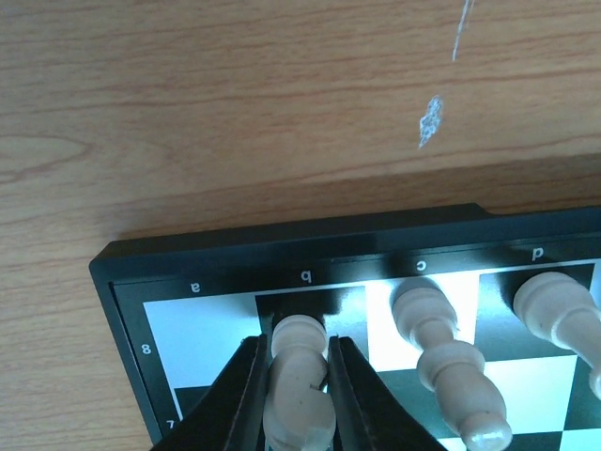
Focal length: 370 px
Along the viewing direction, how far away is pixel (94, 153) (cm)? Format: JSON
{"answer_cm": 10.7}
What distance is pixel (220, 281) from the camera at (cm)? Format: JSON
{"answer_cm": 10.3}
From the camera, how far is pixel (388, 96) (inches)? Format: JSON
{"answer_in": 4.0}
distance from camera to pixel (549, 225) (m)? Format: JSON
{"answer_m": 0.096}
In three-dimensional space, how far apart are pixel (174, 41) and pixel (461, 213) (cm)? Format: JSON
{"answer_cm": 9.1}
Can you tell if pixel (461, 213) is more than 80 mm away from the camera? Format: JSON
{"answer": true}
